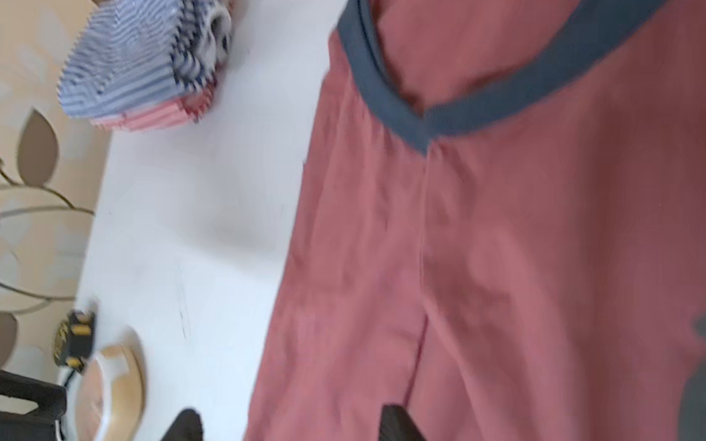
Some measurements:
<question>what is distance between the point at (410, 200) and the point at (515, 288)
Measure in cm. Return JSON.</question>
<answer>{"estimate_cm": 7.0}</answer>
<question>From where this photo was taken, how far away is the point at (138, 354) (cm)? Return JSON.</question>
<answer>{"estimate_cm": 44.2}</answer>
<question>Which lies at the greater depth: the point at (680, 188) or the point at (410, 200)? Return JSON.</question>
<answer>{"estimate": "point at (410, 200)"}</answer>
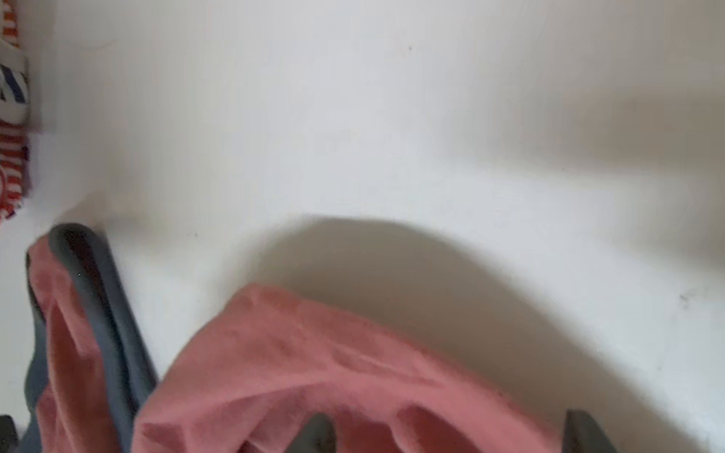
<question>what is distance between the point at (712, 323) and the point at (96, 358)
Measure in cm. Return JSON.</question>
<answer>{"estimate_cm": 30.0}</answer>
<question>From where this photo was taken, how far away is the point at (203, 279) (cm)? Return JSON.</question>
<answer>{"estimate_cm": 23.8}</answer>
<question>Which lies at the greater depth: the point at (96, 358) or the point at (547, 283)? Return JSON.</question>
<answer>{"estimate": "point at (96, 358)"}</answer>
